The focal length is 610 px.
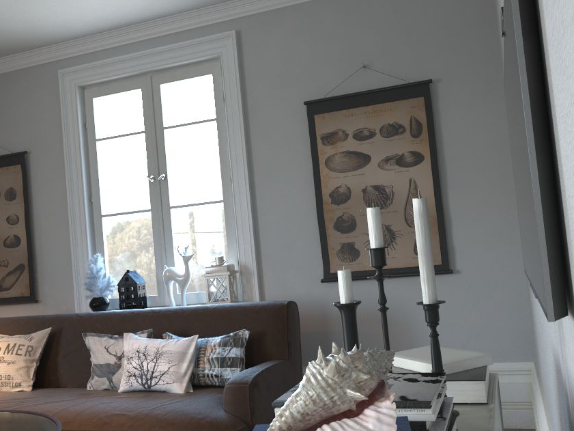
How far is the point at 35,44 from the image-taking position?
4.37 metres

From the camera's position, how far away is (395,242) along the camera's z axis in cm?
360

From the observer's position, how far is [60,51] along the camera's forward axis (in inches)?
175

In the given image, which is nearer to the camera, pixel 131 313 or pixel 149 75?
pixel 131 313

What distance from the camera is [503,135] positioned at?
343cm

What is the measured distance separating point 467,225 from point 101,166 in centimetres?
259

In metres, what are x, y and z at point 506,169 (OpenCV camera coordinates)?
(1.24, -0.26, 3.43)

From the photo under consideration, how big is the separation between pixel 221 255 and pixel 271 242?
0.39 meters

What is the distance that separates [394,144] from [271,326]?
130 cm

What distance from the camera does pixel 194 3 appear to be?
392 cm

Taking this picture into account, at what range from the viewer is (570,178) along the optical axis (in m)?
0.78

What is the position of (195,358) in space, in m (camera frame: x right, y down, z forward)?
(-0.47, 0.74, 3.13)

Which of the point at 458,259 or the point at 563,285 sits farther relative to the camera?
the point at 458,259

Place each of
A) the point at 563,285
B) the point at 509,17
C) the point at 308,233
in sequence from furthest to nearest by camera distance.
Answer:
1. the point at 308,233
2. the point at 509,17
3. the point at 563,285

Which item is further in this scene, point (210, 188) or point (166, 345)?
point (210, 188)

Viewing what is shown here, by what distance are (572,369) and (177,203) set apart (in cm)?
337

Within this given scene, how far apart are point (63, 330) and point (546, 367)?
2763 millimetres

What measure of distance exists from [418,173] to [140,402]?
1.97m

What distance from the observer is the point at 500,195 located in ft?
11.3

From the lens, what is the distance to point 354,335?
50.4 inches

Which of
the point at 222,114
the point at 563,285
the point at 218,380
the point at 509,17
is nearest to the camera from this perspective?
the point at 563,285

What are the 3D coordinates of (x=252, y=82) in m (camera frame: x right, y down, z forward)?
(-0.22, -0.87, 3.96)

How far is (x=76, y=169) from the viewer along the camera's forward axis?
440 centimetres
